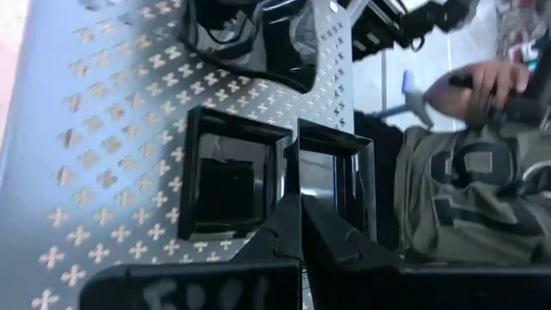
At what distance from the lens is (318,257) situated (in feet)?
0.25

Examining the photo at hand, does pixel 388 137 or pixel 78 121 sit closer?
pixel 78 121

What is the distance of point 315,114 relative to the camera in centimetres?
23.7

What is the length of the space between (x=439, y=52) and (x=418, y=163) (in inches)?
119.55

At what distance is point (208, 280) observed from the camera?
3.6 centimetres

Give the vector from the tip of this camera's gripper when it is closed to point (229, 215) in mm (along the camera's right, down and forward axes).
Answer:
(-38, 14, 51)

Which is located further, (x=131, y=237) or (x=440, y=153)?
(x=440, y=153)

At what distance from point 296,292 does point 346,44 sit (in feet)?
0.94

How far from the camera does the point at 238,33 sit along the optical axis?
7.15 inches

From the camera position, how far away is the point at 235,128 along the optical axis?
0.522 feet

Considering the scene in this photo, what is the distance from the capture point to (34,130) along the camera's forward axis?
10.9 centimetres

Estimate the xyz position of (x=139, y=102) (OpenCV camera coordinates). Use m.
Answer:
(-0.068, -0.027, 0.137)

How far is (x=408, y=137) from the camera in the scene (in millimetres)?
947

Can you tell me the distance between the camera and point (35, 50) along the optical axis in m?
0.11

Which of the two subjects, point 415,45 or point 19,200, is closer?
point 19,200

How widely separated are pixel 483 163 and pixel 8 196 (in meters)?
0.93

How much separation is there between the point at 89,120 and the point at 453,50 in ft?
13.43

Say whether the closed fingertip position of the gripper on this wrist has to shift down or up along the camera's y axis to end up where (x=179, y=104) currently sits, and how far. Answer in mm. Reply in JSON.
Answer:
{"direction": "up", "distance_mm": 48}

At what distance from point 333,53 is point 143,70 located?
0.598 feet

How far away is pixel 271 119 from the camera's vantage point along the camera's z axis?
0.20 meters

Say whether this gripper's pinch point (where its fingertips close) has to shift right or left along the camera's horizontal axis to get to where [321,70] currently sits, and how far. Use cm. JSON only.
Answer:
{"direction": "right", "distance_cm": 2.9}

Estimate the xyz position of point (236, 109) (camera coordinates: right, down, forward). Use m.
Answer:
(-0.026, -0.030, 0.177)

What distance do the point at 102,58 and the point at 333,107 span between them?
7.22 inches

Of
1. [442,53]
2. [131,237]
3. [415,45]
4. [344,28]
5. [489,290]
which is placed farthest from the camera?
[442,53]

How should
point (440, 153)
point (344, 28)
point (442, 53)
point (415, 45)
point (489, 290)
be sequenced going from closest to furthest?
point (489, 290) → point (344, 28) → point (415, 45) → point (440, 153) → point (442, 53)

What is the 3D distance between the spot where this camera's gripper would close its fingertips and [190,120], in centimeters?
7.6

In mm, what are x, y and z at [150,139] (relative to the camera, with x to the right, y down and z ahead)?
(-64, -9, 138)
